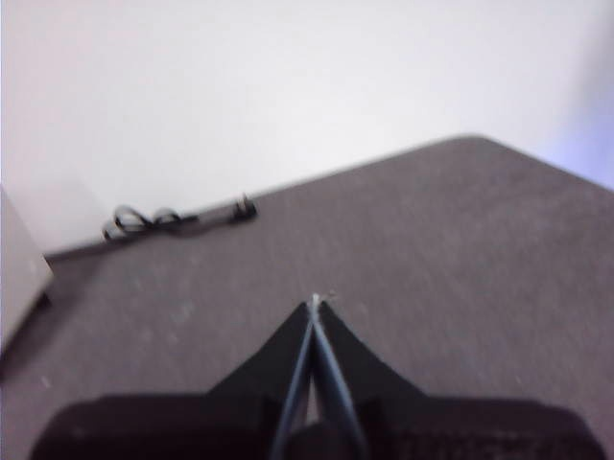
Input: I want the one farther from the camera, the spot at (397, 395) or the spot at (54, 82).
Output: The spot at (54, 82).
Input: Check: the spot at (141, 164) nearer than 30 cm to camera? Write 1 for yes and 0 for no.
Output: 0
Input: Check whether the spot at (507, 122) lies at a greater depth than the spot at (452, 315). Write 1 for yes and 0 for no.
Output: 1
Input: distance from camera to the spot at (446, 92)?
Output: Approximately 77.7 cm.
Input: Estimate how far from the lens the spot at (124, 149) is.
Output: Approximately 71.2 cm.
